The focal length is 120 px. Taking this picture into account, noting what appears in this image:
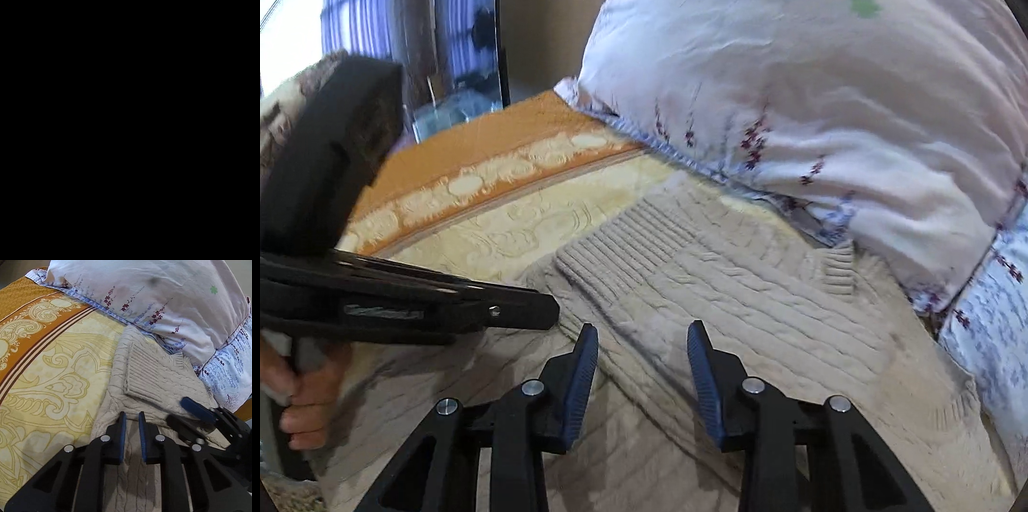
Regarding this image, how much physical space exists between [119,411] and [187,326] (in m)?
0.24

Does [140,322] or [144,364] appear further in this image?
[140,322]

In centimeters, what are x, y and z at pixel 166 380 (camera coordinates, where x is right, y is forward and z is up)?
(6.3, 17.5, 0.9)

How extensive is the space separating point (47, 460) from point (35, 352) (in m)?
0.11

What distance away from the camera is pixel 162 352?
0.769ft

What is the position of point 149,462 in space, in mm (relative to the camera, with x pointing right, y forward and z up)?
(14, 63, -48)

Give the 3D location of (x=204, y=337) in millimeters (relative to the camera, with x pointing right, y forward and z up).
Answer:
(199, 239, 125)

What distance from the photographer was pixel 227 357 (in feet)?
0.90

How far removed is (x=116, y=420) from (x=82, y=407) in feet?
0.11

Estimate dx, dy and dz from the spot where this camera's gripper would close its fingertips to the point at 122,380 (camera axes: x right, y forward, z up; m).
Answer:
(-0.010, 0.008, 0.042)

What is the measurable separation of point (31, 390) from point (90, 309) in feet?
0.63

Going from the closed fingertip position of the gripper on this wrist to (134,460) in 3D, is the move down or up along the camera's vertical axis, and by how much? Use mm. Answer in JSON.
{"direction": "down", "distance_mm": 40}

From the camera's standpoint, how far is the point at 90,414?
4.34 inches

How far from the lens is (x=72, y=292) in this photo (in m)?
0.18

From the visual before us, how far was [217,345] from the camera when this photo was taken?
27.3 centimetres

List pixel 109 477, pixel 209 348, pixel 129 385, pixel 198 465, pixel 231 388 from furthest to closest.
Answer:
1. pixel 231 388
2. pixel 209 348
3. pixel 129 385
4. pixel 109 477
5. pixel 198 465

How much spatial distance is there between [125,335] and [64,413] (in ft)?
0.48

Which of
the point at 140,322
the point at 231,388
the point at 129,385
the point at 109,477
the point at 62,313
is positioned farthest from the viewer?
the point at 231,388

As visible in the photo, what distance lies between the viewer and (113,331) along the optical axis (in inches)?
7.89

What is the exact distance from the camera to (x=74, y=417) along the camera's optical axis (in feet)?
0.33

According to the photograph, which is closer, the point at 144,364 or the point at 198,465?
the point at 198,465

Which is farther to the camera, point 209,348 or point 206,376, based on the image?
point 206,376

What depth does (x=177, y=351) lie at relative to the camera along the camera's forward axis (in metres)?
0.27

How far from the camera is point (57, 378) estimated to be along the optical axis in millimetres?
108

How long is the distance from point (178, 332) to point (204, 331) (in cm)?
8.5

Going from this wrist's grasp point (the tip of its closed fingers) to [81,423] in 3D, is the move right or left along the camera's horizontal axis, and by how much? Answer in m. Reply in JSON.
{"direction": "left", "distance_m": 0.047}

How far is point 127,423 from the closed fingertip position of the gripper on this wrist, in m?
0.01
